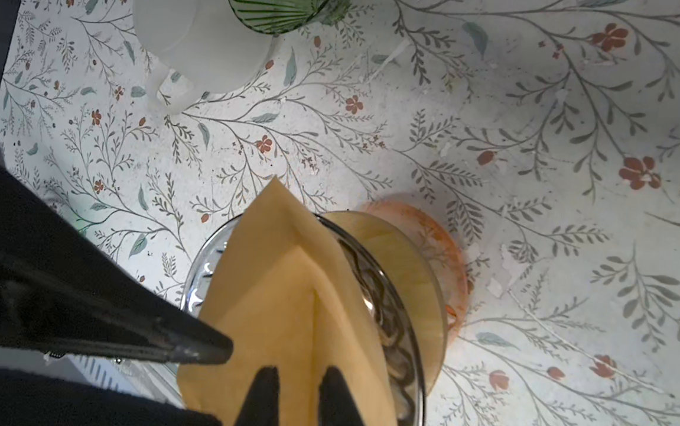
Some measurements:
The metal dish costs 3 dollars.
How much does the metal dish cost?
3 dollars

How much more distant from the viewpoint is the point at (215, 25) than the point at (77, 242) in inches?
7.1in

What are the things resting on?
They are on a white tablecloth printed with leafy branches and small flowers.

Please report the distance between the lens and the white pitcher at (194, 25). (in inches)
10.5in

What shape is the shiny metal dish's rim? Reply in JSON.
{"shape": "round"}

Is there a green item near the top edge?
Yes, there is a green ribbed item at the top edge.

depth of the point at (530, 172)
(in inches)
10.4in

